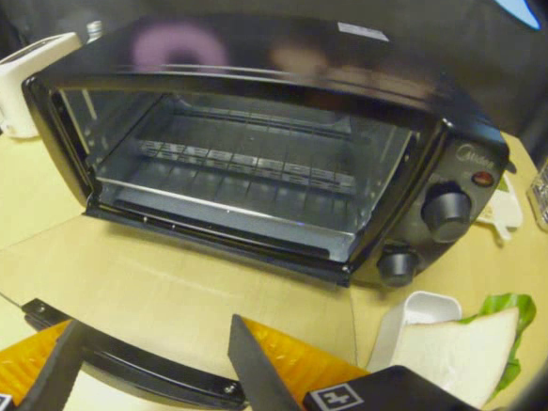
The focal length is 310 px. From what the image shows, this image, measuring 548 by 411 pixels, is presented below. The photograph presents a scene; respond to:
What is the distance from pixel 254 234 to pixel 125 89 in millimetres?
164

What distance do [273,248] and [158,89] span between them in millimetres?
166

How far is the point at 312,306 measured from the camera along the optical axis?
0.266 metres

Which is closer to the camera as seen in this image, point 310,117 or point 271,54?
point 271,54

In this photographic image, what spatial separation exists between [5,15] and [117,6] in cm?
33.1

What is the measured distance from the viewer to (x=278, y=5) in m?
0.475

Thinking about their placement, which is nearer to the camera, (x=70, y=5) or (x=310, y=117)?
(x=310, y=117)

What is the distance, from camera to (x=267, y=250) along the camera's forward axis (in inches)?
10.11

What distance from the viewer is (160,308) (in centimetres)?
24.7

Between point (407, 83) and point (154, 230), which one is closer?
point (407, 83)

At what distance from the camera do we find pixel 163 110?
1.122 ft

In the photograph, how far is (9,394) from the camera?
1.97 inches

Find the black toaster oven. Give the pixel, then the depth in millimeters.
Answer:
(266,145), 343 millimeters

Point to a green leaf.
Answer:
(512, 316)

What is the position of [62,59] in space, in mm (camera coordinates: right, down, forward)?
(-155, -139, 177)

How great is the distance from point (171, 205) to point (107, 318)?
0.446 ft

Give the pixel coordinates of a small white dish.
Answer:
(413,316)

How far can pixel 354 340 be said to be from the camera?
0.250m

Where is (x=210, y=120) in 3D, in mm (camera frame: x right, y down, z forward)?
(-73, -118, 356)

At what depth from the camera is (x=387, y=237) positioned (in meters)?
0.210
